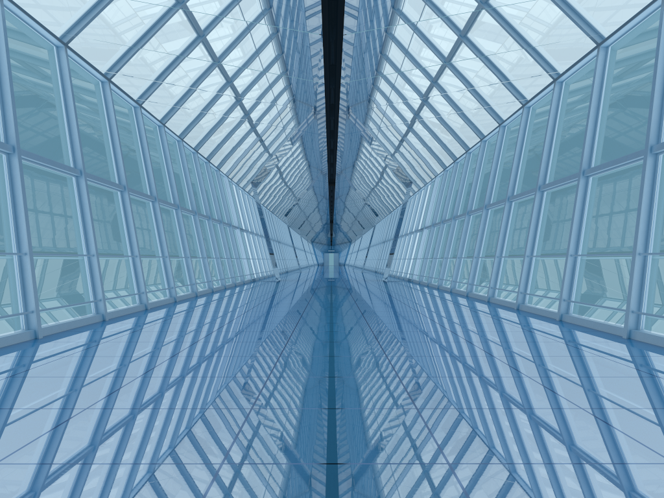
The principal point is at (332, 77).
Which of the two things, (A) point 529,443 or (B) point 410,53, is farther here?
(B) point 410,53

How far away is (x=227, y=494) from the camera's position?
2.12 metres

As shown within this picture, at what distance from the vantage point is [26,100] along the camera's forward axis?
37153 mm

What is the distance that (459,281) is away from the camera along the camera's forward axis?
88.4 ft

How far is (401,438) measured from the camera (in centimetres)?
279

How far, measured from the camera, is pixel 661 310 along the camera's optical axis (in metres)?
30.7

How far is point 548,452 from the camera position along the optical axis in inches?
102

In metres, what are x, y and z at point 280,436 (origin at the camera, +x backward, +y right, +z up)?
(-2.83, -0.27, -1.85)

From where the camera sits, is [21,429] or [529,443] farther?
[21,429]

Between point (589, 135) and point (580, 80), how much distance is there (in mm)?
30369

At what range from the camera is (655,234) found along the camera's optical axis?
32245 mm

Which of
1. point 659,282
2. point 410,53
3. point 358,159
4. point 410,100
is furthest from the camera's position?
point 659,282

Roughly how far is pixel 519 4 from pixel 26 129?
119ft

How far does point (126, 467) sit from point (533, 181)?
96.9 ft

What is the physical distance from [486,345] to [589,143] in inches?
179

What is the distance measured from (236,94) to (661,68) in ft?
23.3

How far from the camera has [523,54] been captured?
9316 mm

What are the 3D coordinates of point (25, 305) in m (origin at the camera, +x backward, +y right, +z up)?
(-6.49, -3.62, -2.69)

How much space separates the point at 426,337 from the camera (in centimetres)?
646

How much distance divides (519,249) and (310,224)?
25.8m

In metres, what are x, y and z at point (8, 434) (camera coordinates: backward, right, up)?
(-2.85, -1.68, -1.85)

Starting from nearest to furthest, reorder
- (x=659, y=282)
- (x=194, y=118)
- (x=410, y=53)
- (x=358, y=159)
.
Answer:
(x=410, y=53), (x=194, y=118), (x=358, y=159), (x=659, y=282)
